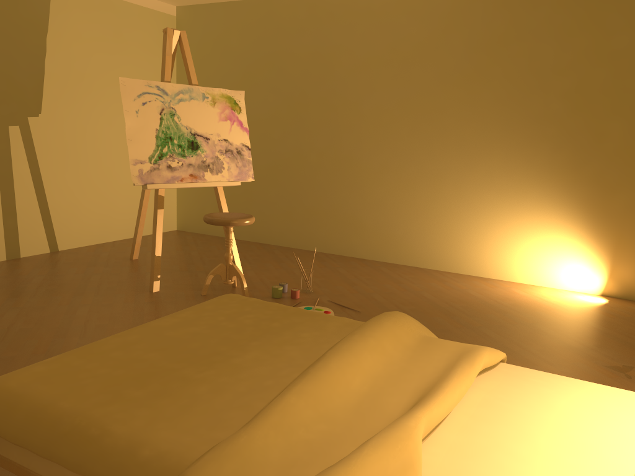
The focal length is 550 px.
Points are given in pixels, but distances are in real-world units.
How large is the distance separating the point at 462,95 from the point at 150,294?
291 centimetres

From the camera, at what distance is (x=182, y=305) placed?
11.6 ft

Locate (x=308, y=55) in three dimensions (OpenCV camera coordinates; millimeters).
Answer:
(-84, -1711, 5153)

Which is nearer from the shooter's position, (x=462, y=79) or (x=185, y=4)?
(x=462, y=79)

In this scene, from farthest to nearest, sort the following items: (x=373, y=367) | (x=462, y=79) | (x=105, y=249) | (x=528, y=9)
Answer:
(x=105, y=249) > (x=462, y=79) > (x=528, y=9) > (x=373, y=367)

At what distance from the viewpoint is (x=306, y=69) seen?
17.0ft

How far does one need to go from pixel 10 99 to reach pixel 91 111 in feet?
2.52

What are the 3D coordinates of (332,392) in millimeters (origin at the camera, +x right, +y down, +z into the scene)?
(39, 399, 1425)

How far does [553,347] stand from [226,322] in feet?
6.59

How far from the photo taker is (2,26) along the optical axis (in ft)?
13.9

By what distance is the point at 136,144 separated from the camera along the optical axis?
3.69 meters

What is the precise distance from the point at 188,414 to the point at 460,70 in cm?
394

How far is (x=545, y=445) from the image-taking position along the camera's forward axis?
135 cm

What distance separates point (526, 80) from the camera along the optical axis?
429cm

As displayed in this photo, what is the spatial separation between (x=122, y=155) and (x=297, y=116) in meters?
1.78

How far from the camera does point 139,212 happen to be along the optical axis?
457 cm

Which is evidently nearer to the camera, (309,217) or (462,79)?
(462,79)

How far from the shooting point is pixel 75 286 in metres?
3.86

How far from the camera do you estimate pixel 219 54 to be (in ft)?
18.5

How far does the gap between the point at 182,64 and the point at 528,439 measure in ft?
17.9

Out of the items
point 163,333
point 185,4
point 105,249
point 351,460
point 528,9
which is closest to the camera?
point 351,460

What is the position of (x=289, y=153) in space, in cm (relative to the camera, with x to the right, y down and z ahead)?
(-27, -83, 539)

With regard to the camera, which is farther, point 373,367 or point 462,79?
point 462,79
